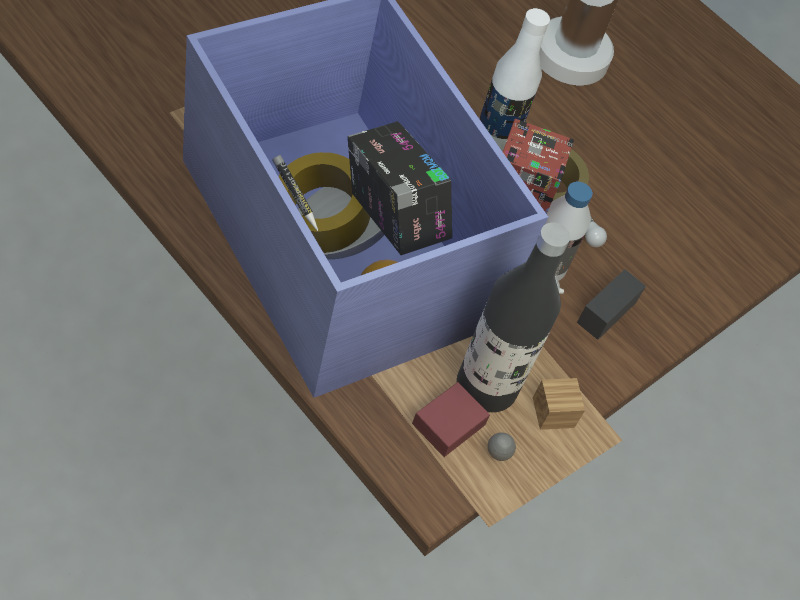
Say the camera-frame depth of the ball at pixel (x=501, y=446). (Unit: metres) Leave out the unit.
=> 1.38
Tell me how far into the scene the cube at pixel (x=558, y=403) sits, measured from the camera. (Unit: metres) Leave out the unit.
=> 1.41
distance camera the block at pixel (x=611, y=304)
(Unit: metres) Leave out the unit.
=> 1.51
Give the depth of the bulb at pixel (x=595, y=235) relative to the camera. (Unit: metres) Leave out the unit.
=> 1.58
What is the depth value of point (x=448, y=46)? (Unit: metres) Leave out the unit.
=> 1.77
